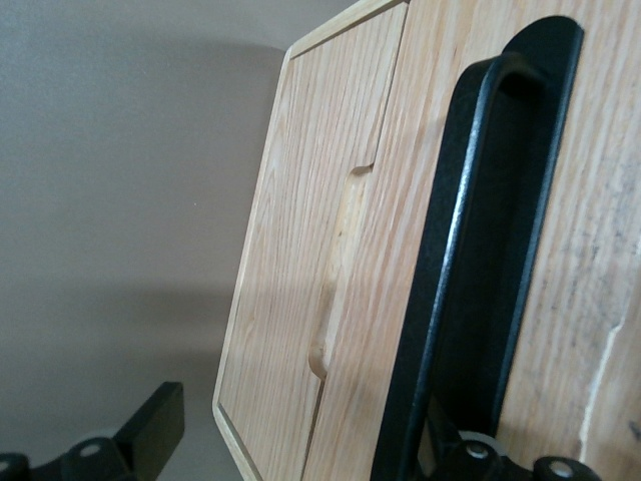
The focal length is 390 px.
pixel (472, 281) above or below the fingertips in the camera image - above
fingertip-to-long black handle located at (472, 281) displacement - right by 62 millimeters, up by 45 millimeters, back by 25 millimeters
